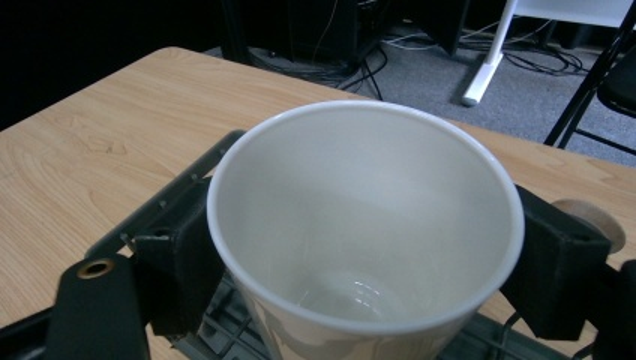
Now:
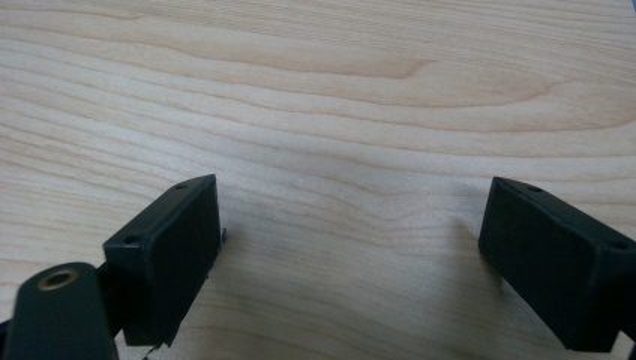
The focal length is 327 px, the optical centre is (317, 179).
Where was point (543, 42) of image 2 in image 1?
out of view
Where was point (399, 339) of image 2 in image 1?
out of view
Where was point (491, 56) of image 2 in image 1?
out of view
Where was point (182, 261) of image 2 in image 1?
on the gripper
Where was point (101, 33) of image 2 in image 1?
out of view
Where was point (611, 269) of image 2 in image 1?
on the gripper
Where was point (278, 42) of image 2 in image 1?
out of view
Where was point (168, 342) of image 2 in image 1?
on the gripper
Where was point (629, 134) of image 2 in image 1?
out of view
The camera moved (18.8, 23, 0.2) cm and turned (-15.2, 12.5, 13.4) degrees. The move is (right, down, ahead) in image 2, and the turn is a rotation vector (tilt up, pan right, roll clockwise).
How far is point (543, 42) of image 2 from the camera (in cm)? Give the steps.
In image 1: out of view, so can't triangulate
Estimated depth ≈ 14.2 cm
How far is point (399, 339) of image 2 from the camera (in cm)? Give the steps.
In image 1: out of view, so can't triangulate
Estimated depth ≈ 8.8 cm
